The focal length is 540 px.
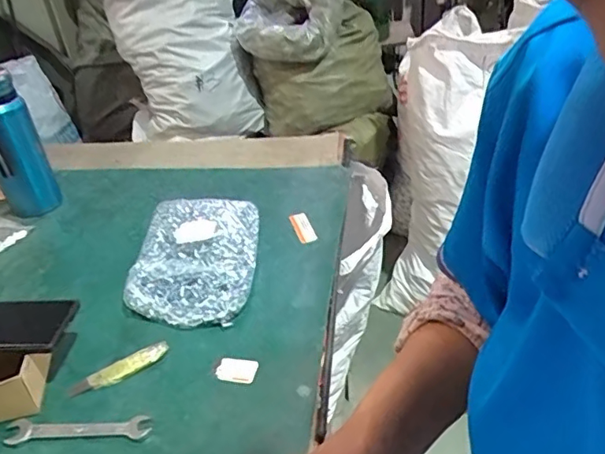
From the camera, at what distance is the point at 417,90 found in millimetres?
1185

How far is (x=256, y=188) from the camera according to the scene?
913 millimetres

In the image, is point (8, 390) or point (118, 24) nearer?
point (8, 390)

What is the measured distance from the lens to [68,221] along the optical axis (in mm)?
853

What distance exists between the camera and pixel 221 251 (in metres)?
0.69

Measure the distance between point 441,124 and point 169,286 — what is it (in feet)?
2.45

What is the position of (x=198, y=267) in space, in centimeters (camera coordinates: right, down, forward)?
(-13.6, 5.3, 69.9)

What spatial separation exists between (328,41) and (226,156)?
0.40m

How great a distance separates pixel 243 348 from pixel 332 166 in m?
0.42

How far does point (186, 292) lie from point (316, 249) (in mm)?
191

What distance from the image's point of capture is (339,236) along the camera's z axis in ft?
2.50

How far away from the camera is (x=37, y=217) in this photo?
0.88 meters

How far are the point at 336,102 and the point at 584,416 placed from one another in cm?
134.4

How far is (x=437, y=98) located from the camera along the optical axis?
3.786ft

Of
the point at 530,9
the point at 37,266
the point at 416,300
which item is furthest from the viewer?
the point at 416,300

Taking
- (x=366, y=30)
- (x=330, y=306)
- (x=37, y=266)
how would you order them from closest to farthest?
(x=330, y=306) → (x=37, y=266) → (x=366, y=30)

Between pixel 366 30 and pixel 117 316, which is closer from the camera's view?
pixel 117 316

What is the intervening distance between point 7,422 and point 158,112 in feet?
4.48

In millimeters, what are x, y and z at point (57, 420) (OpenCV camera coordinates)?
(-238, 188, 523)

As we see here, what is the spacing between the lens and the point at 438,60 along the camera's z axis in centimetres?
110.0

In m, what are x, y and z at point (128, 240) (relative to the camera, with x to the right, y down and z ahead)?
(-0.270, 0.020, 0.836)

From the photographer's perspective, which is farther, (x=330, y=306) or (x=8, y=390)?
(x=330, y=306)

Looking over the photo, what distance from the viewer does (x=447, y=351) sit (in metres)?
0.39
